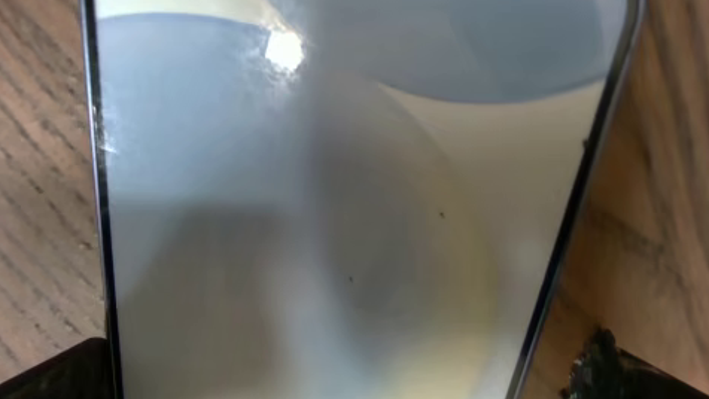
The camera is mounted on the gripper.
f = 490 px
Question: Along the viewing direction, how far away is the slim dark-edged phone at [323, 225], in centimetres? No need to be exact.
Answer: 9 centimetres.

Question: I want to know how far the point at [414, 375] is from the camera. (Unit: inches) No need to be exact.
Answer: 4 inches.

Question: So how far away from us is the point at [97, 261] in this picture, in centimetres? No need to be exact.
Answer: 9 centimetres.

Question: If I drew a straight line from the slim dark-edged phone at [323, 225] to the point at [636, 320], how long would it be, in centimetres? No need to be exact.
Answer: 7 centimetres.

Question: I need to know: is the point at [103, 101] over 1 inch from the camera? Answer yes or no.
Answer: Yes.

